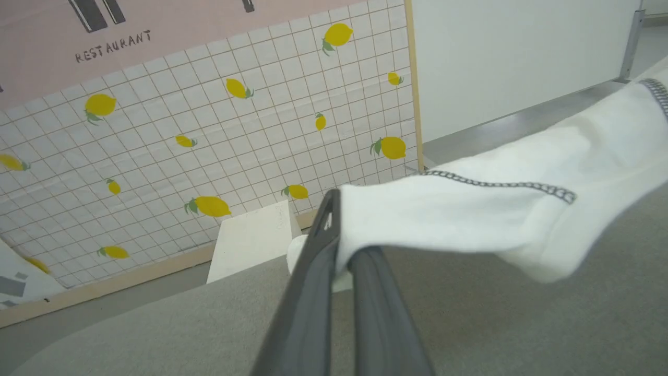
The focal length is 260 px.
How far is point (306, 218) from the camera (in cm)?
89.1
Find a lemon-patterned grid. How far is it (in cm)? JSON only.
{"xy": [193, 142], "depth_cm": 68.3}
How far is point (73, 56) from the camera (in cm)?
53.0
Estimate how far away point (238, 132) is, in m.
0.699
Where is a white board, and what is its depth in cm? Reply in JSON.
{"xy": [511, 54], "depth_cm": 95.8}
